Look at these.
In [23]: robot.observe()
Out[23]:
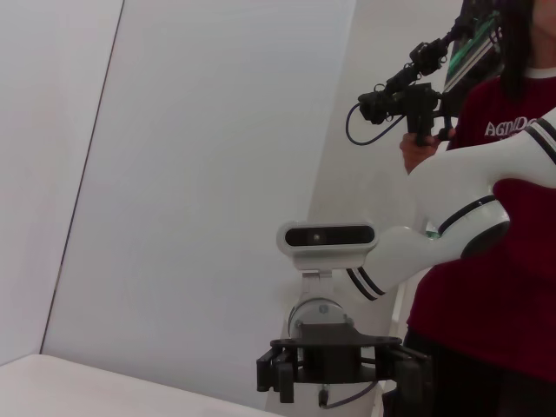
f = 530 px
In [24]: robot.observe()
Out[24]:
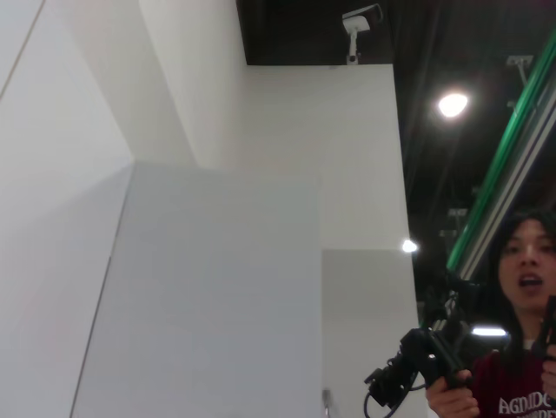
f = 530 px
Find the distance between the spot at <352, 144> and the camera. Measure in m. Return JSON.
{"value_m": 2.39}
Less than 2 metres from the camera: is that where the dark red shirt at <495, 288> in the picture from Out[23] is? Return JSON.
{"value": true}
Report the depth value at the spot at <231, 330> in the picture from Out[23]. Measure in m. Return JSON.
{"value_m": 0.92}
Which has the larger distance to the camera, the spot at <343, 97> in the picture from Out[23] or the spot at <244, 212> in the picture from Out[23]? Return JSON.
{"value": "spot at <343, 97> in the picture from Out[23]"}
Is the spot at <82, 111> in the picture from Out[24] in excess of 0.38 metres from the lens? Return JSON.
{"value": true}
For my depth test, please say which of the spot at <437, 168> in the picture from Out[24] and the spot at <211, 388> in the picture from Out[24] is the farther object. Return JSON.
{"value": "spot at <437, 168> in the picture from Out[24]"}
